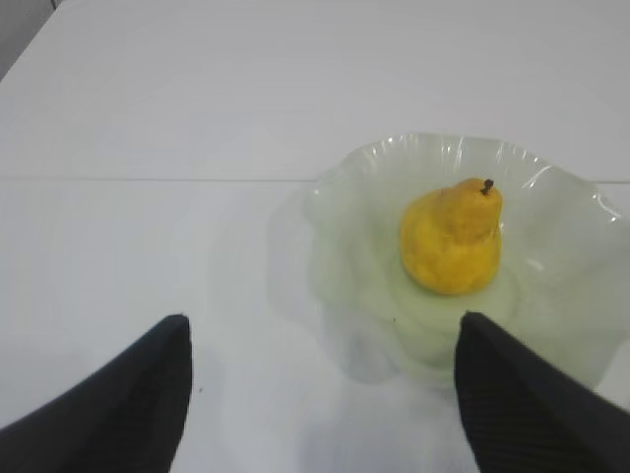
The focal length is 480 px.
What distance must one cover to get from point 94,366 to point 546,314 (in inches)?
11.31

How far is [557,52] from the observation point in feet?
1.867

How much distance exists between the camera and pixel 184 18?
2.000ft

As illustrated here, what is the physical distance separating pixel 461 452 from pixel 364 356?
7.3 cm

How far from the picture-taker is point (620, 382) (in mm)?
296

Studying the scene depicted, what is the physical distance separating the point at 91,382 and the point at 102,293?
26.2 centimetres

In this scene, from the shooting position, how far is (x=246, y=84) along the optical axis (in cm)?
50.9

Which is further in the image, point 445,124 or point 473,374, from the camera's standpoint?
point 445,124

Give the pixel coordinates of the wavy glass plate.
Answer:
(345, 172)

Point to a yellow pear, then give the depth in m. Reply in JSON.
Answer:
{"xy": [453, 237], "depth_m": 0.305}

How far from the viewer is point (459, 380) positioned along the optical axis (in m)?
0.117

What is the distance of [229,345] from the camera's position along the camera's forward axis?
30.3cm

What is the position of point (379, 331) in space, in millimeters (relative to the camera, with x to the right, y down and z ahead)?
(42, 72, 313)

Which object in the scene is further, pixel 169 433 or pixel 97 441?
pixel 169 433

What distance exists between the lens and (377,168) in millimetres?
374

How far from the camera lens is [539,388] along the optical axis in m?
0.083

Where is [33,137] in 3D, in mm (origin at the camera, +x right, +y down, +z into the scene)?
(-252, -74, 438)

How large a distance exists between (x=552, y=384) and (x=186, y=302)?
0.894 feet

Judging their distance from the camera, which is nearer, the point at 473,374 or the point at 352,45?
the point at 473,374
